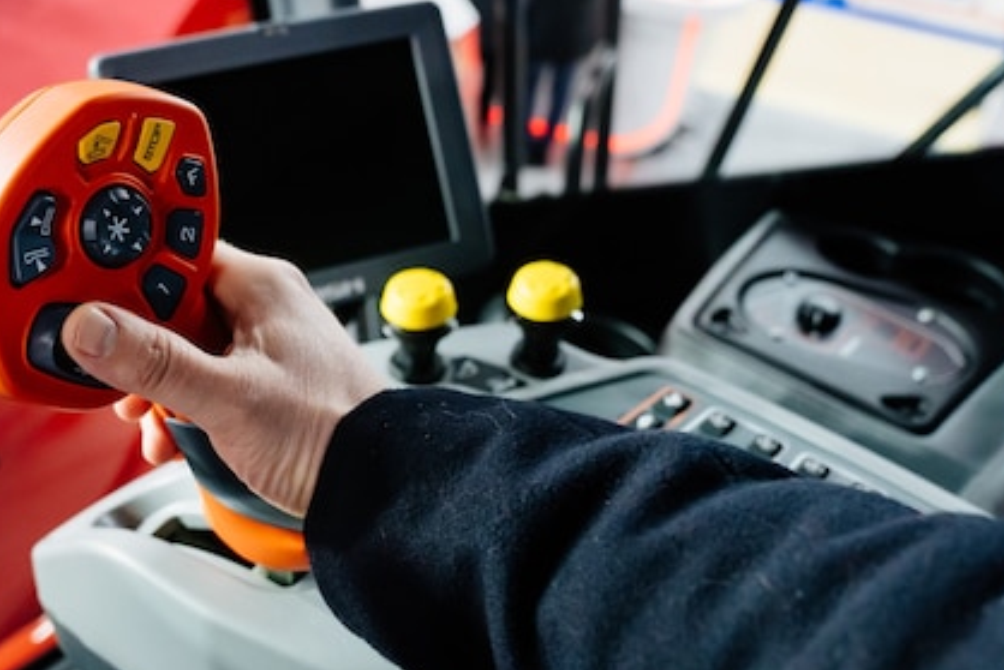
Prompt: Please compute the straight-line distance between the control lever located at column 90, row 243 and the display screen located at column 332, row 142. Tell me briefly.
Response: Roughly 30.6 cm.

